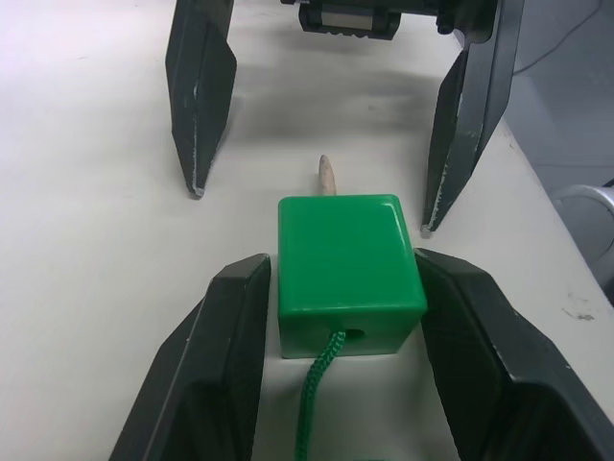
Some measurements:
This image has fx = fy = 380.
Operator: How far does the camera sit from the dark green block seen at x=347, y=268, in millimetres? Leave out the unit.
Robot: 80
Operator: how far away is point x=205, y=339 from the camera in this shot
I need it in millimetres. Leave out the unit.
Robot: 63
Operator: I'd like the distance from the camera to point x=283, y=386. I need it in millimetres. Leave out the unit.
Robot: 88
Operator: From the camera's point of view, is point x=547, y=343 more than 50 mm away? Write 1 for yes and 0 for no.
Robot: 1
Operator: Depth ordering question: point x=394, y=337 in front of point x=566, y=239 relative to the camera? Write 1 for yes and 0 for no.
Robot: 1
